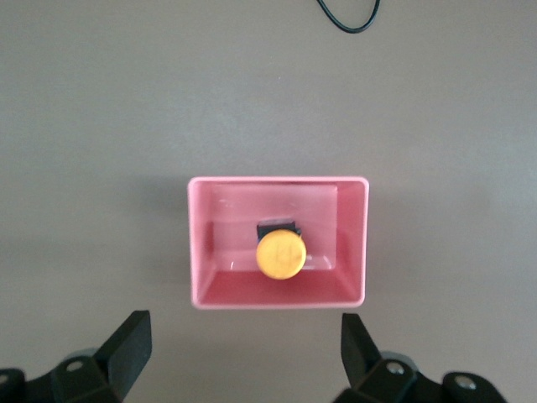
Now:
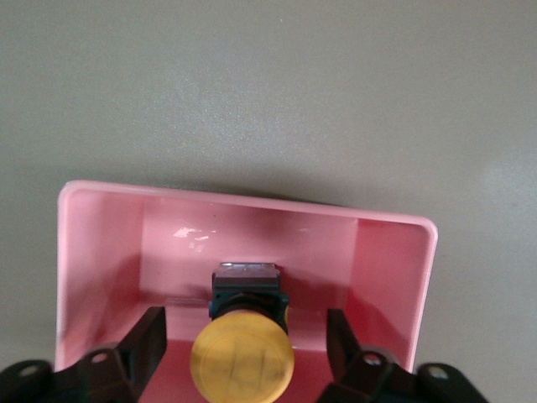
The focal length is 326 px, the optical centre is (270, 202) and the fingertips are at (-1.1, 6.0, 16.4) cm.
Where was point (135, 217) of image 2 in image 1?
[209, 200]
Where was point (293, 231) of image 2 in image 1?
[299, 198]
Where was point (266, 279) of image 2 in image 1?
[287, 223]
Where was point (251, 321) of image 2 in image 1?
[283, 234]
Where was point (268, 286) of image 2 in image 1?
[289, 225]
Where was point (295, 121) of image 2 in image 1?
[294, 134]
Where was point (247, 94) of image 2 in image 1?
[264, 122]
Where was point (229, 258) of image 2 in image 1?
[264, 218]
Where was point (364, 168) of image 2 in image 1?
[337, 156]
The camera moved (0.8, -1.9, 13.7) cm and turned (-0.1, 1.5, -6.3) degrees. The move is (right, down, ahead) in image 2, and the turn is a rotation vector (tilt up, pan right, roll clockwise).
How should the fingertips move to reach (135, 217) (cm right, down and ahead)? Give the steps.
In image 1: (209, 200)
Lens distortion: small
With the camera's turn undone = (209, 200) rotated by (0.1, -1.5, 6.3) degrees = (201, 192)
Shift in x = 201 − 135 = 66 px
Pixels from centre = 201 − 270 = -69 px
Depth = (focal length × move right − pixels from centre × move ahead) ÷ shift = (326 × 0.8 − (-69) × 13.7) ÷ 66 = (260.8 − (-945.3)) ÷ 66 = 1206.1 ÷ 66 = 18.3 cm
Right of the camera = (x − centre x) × depth ÷ focal length = (135 − 270) × 18.3 ÷ 326 = -7.6 cm
Down from the camera = (y − centre y) × depth ÷ focal length = (217 − 202) × 18.3 ÷ 326 = 0.8 cm
Offset = (right, down, depth) − fingertips = (-7.6, 0.8, 18.3) − (-1.1, 6.0, 16.4) = (-6.5, -5.2, 1.9) cm
Between the fingers? no
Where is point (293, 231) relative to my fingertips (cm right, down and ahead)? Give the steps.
In image 1: (299, 198)
Lens distortion: small
With the camera's turn undone = (299, 198) rotated by (0.1, -1.5, 6.3) degrees = (291, 200)
Shift in y = 200 − 231 = -31 px
Pixels from centre = 200 − 202 = -2 px
Depth = (focal length × move down − pixels from centre × move ahead) ÷ shift = (326 × (-1.9) − (-2) × 13.7) ÷ (-31) = (-619.4 − (-27.4)) ÷ (-31) = -592 ÷ (-31) = 19.1 cm
Right of the camera = (x − centre x) × depth ÷ focal length = (293 − 270) × 19.1 ÷ 326 = 1.3 cm
Down from the camera = (y − centre y) × depth ÷ focal length = (231 − 202) × 19.1 ÷ 326 = 1.7 cm
Offset = (right, down, depth) − fingertips = (1.3, 1.7, 19.1) − (-1.1, 6.0, 16.4) = (2.4, -4.3, 2.7) cm
Between the fingers? no
